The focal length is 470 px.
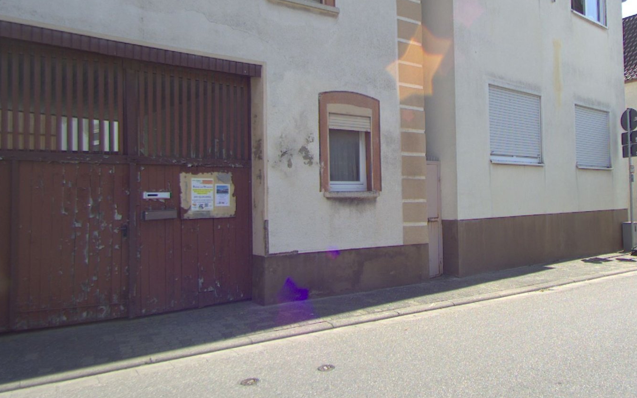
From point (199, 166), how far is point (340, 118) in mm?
2214

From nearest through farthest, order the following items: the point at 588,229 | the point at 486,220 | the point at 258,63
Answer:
the point at 258,63 → the point at 486,220 → the point at 588,229

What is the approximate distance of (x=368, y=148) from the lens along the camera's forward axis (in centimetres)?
750

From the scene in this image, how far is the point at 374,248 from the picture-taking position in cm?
756

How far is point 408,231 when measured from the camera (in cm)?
782

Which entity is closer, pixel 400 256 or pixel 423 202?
pixel 400 256

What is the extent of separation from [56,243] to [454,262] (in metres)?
6.14

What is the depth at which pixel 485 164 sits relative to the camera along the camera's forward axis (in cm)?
887

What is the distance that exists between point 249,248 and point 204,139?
160 centimetres

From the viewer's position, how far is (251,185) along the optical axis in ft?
22.3

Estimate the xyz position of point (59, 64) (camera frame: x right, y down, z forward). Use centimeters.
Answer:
(-332, -168, 638)

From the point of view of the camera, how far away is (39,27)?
214 inches

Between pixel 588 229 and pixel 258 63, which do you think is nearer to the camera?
pixel 258 63

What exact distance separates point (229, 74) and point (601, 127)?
33.3ft

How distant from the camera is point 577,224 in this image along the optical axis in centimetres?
1100

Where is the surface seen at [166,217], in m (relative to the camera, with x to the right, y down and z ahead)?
(-1.95, 0.23, 6.35)

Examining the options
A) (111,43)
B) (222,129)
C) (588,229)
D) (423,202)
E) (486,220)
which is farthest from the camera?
(588,229)

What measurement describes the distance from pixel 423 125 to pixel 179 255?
487cm

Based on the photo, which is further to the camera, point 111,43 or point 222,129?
point 222,129

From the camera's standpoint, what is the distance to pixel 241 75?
6.81 metres

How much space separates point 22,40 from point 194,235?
2.95 m

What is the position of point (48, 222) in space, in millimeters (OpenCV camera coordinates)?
(-3086, 259, 5778)

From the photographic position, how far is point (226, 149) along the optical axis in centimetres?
676
